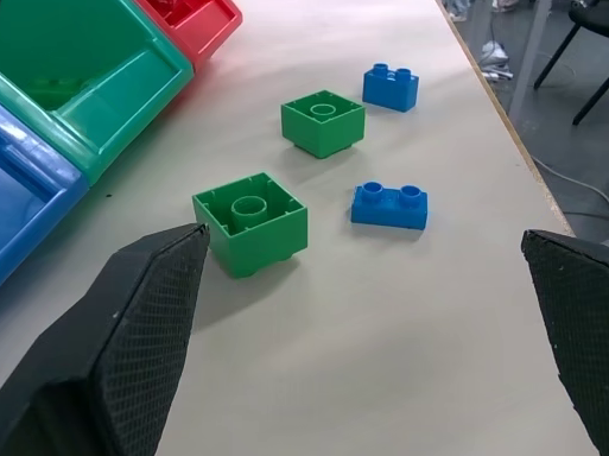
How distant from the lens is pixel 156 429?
7.4 centimetres

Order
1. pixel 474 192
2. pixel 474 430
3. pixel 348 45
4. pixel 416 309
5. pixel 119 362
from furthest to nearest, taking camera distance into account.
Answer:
pixel 348 45 > pixel 474 192 > pixel 416 309 > pixel 474 430 > pixel 119 362

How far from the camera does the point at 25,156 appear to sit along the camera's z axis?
167 mm

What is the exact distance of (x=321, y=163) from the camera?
0.811 ft

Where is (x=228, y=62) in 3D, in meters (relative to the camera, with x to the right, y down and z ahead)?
(-0.059, -0.130, 0.367)

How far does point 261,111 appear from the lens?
0.30 metres

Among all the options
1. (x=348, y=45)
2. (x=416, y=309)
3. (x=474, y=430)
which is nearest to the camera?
(x=474, y=430)

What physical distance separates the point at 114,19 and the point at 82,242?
0.13 metres

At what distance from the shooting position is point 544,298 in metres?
0.09

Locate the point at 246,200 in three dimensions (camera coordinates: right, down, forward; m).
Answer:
(-0.022, -0.011, 0.183)

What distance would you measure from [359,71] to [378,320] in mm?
239

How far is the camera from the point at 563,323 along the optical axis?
84 millimetres

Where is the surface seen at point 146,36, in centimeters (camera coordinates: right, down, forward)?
(-8.7, -10.6, 25.8)

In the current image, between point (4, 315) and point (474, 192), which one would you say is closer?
point (4, 315)

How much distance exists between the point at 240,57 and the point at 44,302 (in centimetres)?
26.3

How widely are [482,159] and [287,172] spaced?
0.10m

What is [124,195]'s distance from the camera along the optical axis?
0.23 meters

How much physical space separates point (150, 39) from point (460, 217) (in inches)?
7.44

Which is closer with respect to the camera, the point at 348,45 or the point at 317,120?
the point at 317,120

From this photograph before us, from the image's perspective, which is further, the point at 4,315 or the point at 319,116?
the point at 319,116

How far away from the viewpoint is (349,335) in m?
0.16

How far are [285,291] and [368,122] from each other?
14.6cm

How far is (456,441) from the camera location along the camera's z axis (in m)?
0.12
